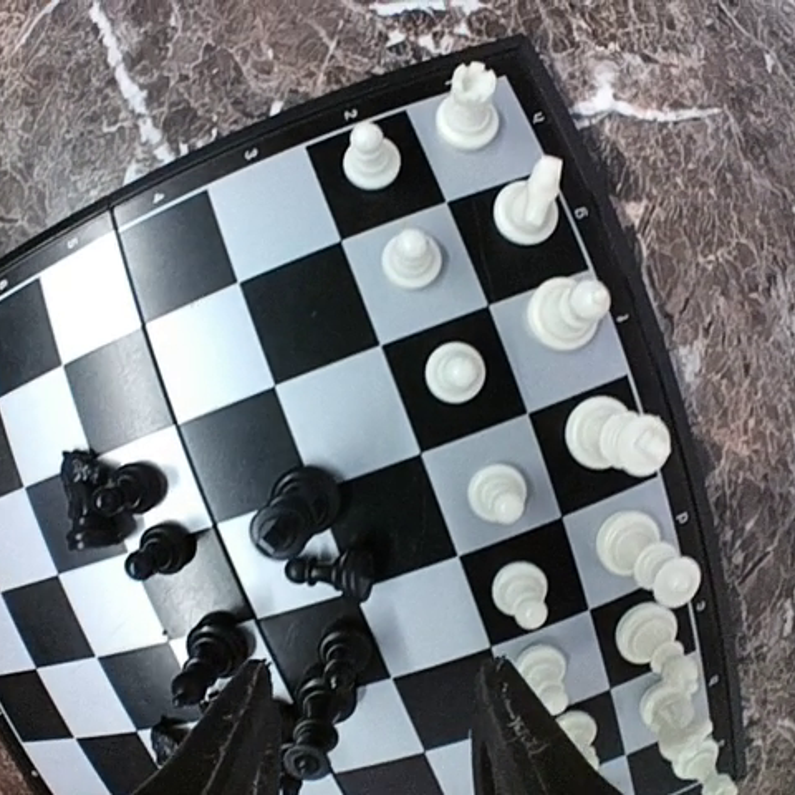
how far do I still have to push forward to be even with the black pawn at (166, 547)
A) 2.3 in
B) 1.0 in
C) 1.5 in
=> A)
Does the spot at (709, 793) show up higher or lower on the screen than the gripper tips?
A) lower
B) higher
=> A)
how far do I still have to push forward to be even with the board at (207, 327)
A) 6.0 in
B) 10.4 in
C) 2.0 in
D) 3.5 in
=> D)
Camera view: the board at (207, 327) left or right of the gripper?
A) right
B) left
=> B)
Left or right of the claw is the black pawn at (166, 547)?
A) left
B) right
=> A)
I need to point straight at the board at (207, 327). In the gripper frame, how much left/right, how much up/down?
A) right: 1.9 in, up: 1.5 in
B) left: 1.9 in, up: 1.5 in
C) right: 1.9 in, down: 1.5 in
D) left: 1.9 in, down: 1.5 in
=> B)
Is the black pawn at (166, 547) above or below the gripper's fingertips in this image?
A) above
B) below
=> A)
